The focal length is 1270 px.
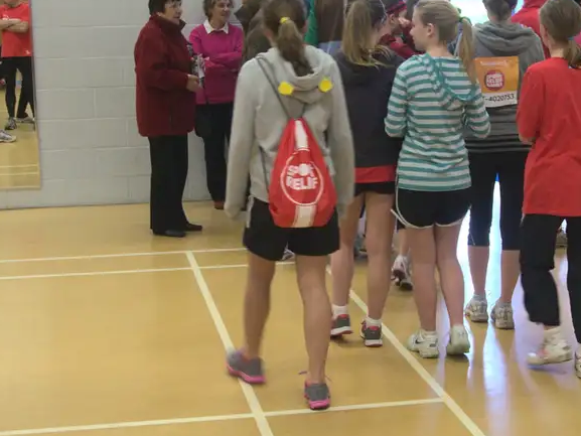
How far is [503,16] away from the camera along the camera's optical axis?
232 inches

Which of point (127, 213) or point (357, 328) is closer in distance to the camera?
point (357, 328)

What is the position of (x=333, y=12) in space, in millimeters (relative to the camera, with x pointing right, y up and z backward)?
(224, 1029, -6507)

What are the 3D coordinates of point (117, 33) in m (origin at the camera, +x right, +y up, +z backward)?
(-1.27, 1.36, -9.78)

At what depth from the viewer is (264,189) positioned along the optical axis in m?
4.81

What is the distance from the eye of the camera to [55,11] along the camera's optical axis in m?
9.73

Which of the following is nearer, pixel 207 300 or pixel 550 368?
pixel 550 368

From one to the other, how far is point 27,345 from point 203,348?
2.75 feet

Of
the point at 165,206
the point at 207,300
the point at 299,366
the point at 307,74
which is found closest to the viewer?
the point at 307,74

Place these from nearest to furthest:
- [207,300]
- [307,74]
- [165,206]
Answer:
[307,74]
[207,300]
[165,206]

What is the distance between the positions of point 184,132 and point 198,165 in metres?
1.16

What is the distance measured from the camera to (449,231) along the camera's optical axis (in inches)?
216

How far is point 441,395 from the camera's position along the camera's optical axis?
5.13m

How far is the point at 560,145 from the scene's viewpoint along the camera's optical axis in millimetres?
5103

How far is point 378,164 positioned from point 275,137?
833 millimetres

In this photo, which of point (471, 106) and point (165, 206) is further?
point (165, 206)

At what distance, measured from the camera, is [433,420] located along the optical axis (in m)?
4.83

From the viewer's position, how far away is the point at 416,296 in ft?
18.5

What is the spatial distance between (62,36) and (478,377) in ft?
17.8

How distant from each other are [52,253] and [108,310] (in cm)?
162

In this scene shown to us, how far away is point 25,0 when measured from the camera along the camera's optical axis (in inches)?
384

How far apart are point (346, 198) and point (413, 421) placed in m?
0.90

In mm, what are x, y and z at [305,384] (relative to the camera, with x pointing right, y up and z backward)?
(61, -677, -5169)
